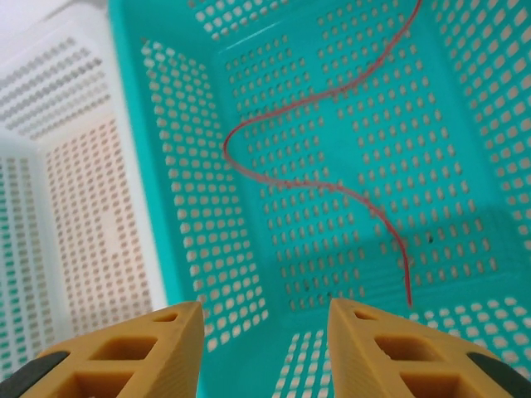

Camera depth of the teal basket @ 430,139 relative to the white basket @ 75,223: closer.
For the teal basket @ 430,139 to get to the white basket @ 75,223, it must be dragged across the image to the left.
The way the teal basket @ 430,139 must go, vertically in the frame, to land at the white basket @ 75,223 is down.
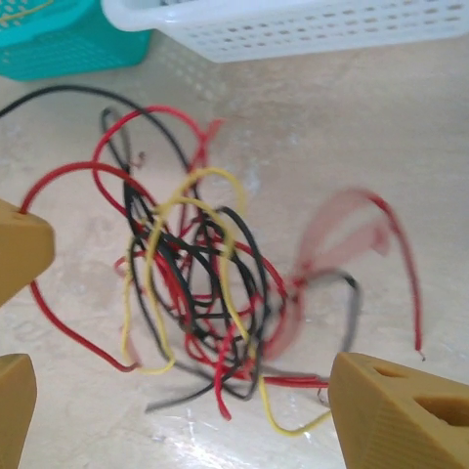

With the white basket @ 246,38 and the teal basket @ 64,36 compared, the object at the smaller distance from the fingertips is the white basket.
